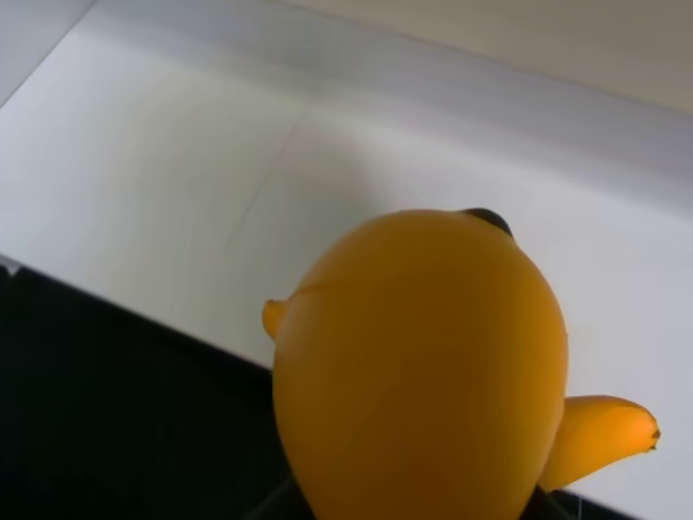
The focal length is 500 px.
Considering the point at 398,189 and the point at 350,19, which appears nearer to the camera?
the point at 398,189

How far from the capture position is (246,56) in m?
0.29

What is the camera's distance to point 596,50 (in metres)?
0.23

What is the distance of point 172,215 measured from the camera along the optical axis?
25.1cm

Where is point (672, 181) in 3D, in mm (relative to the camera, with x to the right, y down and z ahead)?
(156, -38, 227)

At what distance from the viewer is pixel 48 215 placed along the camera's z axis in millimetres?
258

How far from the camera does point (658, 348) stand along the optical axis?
19.7 centimetres

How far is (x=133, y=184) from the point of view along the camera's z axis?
0.856 feet

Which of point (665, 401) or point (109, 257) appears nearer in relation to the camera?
point (665, 401)

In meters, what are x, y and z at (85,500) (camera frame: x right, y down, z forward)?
(-0.143, 0.133, 0.288)

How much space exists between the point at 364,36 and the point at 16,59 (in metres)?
0.19

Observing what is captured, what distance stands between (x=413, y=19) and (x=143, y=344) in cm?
25.2

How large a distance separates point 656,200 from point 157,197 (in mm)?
242

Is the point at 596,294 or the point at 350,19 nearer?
the point at 596,294

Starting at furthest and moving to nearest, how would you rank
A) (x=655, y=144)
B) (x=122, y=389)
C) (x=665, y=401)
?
1. (x=122, y=389)
2. (x=655, y=144)
3. (x=665, y=401)

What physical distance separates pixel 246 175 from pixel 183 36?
110mm

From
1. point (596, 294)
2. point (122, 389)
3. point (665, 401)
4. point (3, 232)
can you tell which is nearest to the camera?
point (665, 401)

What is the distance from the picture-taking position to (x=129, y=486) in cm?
28.9

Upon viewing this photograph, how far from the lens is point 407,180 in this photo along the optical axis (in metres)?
0.24

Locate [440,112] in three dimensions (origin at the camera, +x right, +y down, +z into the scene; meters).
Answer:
(0.049, -0.077, 0.259)

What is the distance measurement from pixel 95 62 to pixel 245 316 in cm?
18.6

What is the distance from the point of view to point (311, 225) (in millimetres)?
240

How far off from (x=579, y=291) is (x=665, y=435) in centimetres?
6.5
